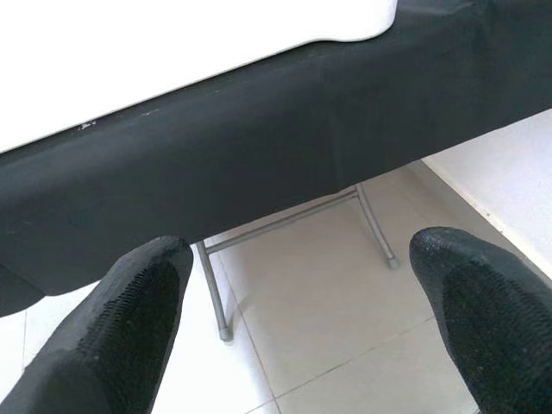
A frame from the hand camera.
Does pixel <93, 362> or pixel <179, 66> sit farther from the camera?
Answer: Pixel <179, 66>, by depth.
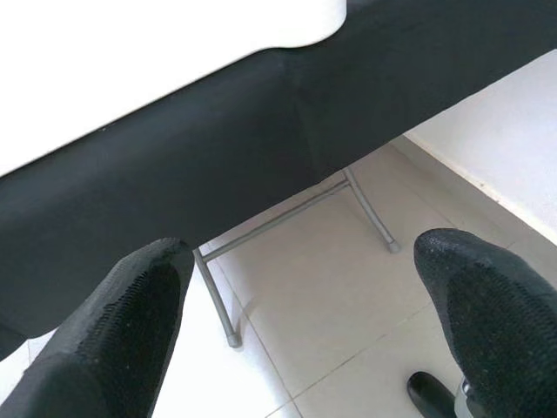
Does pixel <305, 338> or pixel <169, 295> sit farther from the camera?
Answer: Pixel <305, 338>, by depth.
